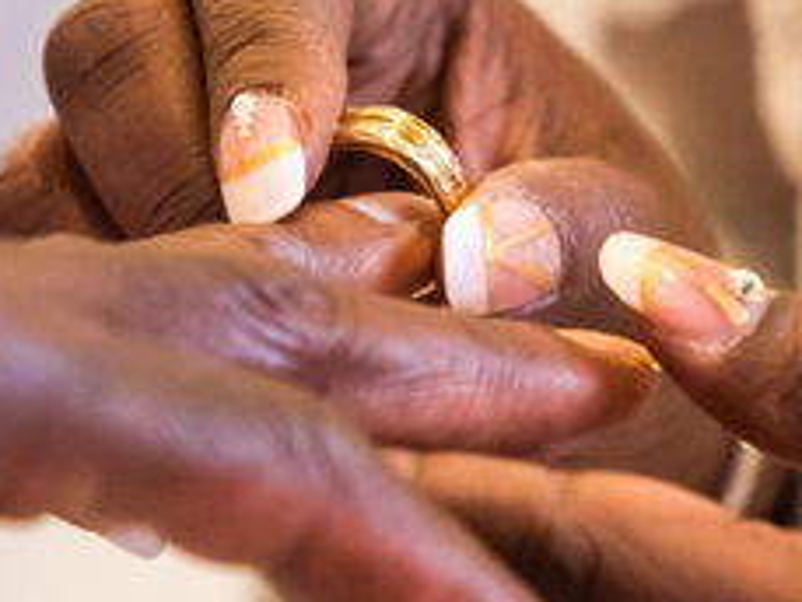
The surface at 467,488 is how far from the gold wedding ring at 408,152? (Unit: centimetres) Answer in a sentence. The surface at 467,488 lies at a distance from the gold wedding ring at 408,152 of about 8.7 cm.
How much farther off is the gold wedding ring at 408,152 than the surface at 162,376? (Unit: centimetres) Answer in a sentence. Measured from the camera, the gold wedding ring at 408,152 sits behind the surface at 162,376 by 10.4 cm.
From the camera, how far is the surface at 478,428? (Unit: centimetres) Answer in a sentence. Relative to the camera, the surface at 478,428 sits at a depth of 24.2 cm.
